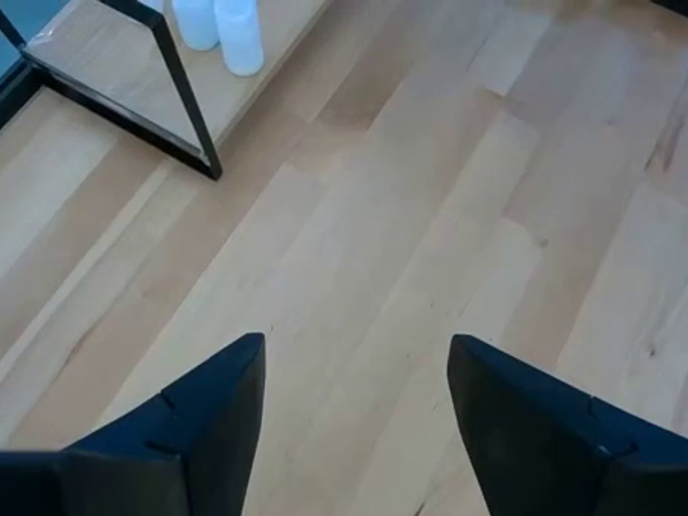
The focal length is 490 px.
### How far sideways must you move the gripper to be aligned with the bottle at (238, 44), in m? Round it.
left by 0.07

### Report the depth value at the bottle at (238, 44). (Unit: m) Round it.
0.39

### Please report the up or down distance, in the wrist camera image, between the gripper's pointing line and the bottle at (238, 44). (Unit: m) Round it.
up by 0.10

